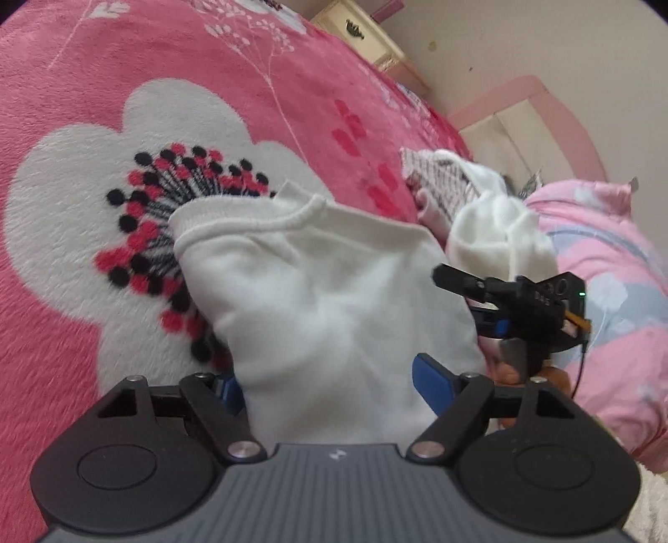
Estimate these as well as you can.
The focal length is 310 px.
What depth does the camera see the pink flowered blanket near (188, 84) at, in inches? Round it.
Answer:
7 inches.
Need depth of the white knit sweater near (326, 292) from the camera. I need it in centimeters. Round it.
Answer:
16 centimeters.
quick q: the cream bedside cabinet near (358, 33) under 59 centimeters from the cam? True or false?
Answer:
False.
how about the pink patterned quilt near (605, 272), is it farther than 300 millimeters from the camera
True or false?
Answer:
True.
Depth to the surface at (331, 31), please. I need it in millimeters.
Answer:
1072 millimeters.
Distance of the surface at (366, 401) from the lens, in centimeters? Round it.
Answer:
13 centimeters.
